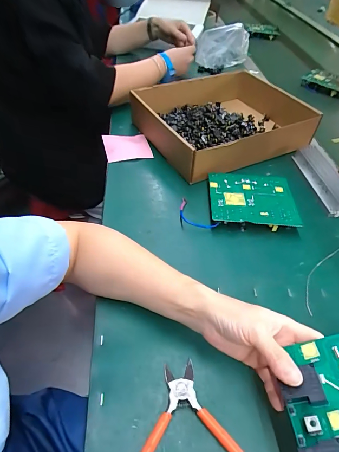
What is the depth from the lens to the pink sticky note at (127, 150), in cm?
58.3
